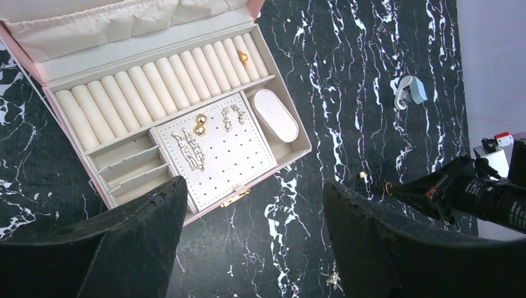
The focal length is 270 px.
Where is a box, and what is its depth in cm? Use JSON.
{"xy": [128, 164], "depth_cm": 25.7}
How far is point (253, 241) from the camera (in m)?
0.38
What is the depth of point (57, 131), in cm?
29.5
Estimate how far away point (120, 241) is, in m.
0.08
